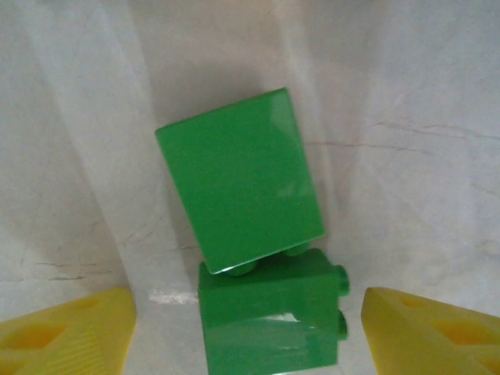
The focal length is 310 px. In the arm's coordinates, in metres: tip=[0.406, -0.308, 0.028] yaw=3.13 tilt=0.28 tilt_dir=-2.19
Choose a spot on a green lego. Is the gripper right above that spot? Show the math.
Green lego: at (273, 319)
Spot straight below the gripper: (248, 304)
Gap right in the picture ≈ 0.006 m
Gap up in the picture ≈ 0.002 m
Picture right, in the arm's axes = (cos(yaw), sin(yaw)) = (cos(3.13), sin(3.13)) = (-1.000, 0.012)
Picture up, in the arm's axes = (-sin(yaw), cos(yaw)) = (-0.012, -1.000)
Move = gap right × picture right + gap up × picture up = 0.006 × (-1.000, 0.012) + 0.002 × (-0.012, -1.000) = (-0.006, -0.002) m
Target = tip + move = (0.406, -0.308) + (-0.006, -0.002) = (0.400, -0.310) m
Distance to move = √((-0.006)² + (-0.002)²) = 0.006 m
Lined up (within 0.02 m)? 0.006 < 0.02, so yes
